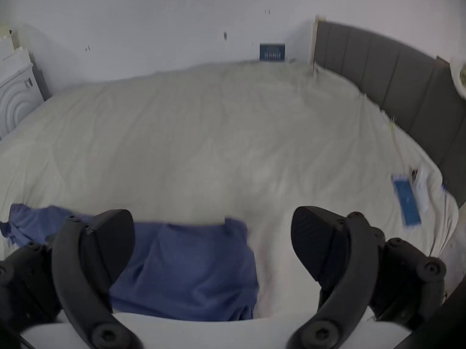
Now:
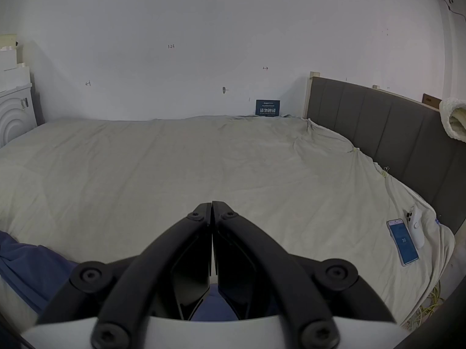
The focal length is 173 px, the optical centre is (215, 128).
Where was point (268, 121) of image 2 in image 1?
[272, 66]
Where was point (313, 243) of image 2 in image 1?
[312, 187]
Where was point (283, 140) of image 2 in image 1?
[287, 83]
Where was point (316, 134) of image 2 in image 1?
[322, 79]
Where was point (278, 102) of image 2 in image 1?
[283, 46]
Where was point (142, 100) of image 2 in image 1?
[143, 55]
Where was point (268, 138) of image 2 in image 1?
[271, 81]
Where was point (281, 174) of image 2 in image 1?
[282, 115]
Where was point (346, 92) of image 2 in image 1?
[352, 36]
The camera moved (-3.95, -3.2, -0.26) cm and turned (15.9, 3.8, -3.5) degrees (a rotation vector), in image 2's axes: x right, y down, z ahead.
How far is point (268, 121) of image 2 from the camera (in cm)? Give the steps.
In image 1: (272, 66)
Lens distortion: too large to triangulate
Depth by eye ≈ 100.4 cm
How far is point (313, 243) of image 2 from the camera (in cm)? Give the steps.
In image 1: (312, 187)
Lens distortion: too large to triangulate
Depth by eye ≈ 28.3 cm
